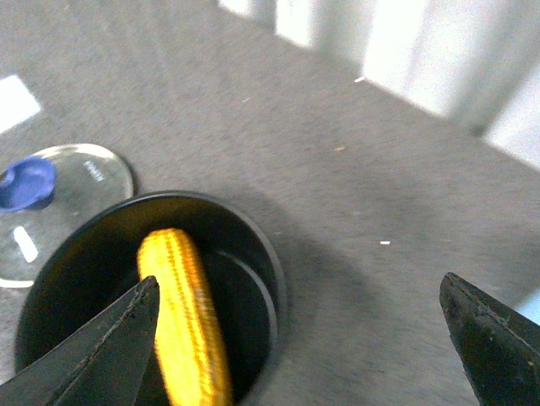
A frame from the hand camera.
From the lens, the surface at [120, 18] is about 54.7 cm away.
The surface at [257, 167] lies at a distance from the surface at [194, 338] of about 19.4 cm.
The surface at [194, 338] appears at a camera distance of 23.1 cm.
